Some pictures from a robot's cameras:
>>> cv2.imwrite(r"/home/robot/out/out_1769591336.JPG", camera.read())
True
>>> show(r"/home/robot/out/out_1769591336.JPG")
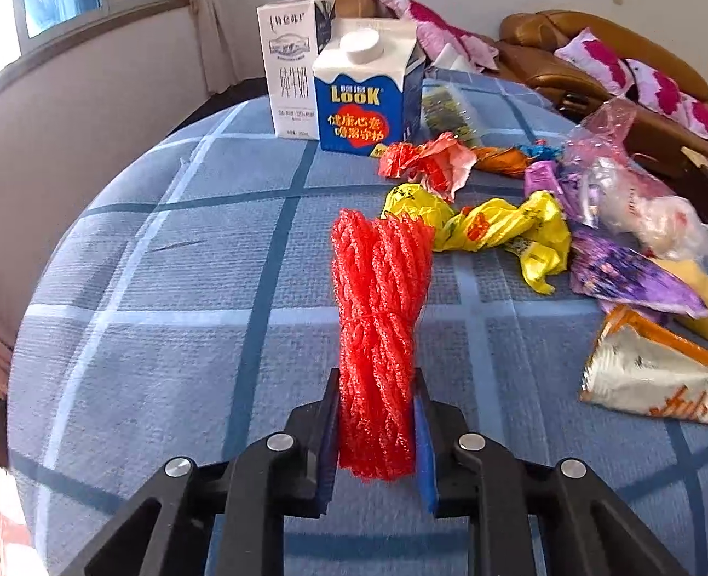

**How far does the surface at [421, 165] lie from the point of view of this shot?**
21.1 cm

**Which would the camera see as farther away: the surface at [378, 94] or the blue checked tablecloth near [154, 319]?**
The surface at [378, 94]

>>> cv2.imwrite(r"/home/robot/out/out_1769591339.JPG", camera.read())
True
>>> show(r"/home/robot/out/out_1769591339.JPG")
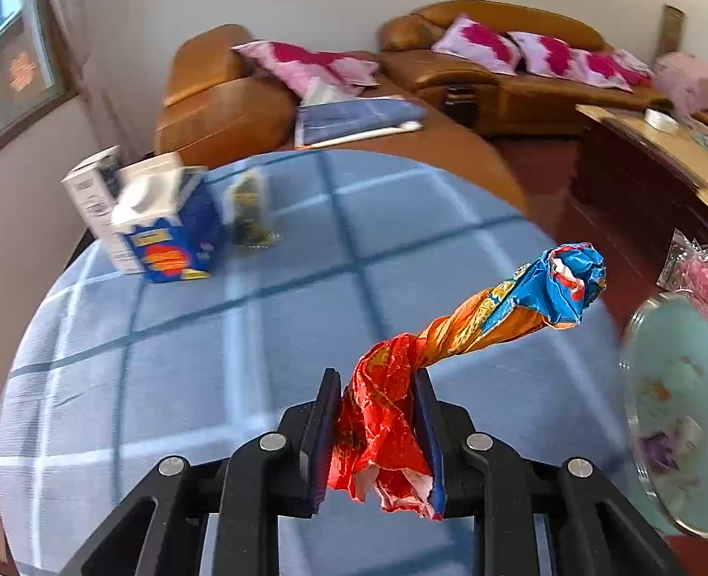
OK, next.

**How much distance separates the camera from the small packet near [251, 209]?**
32.4 cm

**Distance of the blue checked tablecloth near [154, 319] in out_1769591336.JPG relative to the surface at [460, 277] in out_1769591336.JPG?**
17.1 cm

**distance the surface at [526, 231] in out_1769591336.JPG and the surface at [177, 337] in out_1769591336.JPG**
19.3 cm

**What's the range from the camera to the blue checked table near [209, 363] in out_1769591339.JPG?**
22.3 cm

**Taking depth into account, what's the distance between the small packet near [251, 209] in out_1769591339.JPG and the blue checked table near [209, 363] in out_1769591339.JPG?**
16.6 cm

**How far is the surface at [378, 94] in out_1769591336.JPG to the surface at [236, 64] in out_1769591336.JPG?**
242.9 cm

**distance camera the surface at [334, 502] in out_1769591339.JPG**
15.3 cm

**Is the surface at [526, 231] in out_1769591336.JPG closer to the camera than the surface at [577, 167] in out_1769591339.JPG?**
Yes

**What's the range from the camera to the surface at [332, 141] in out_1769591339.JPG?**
91.4 cm

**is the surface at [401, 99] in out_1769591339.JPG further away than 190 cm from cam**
No

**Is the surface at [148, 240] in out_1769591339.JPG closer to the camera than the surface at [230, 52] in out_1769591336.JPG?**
Yes

